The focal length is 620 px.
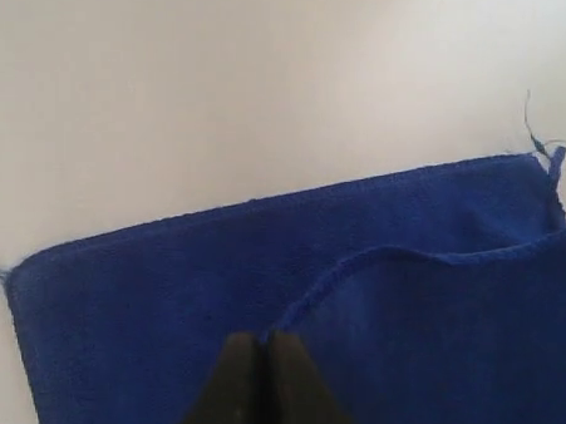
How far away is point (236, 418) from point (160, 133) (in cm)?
24.6

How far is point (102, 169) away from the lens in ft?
0.968

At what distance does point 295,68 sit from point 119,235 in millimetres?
154

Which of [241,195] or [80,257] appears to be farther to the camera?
[241,195]

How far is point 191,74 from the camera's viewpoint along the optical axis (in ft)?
1.101

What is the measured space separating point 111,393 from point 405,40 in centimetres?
28.0

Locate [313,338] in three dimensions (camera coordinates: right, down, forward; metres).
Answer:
(0.013, 0.057, 0.279)

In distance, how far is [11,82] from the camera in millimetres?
299

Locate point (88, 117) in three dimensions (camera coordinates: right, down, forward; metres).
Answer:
(-0.097, -0.047, 0.305)

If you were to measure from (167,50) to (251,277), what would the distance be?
140 millimetres

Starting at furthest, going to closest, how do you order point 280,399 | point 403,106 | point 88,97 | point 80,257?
point 403,106, point 88,97, point 80,257, point 280,399

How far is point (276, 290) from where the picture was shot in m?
0.283

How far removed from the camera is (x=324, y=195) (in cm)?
31.2

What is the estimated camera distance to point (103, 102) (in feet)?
1.020

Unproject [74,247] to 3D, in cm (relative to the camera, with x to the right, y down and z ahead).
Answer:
(-8.8, 1.5, 25.9)

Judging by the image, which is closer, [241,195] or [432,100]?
[241,195]

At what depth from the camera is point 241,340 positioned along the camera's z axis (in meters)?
0.112

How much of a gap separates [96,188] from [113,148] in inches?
0.96

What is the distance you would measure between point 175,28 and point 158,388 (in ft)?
0.654

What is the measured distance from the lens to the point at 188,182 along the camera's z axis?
30.7 cm

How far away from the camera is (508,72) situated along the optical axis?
1.355 ft

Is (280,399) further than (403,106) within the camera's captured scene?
No

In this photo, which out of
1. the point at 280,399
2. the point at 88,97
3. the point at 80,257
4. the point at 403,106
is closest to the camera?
the point at 280,399
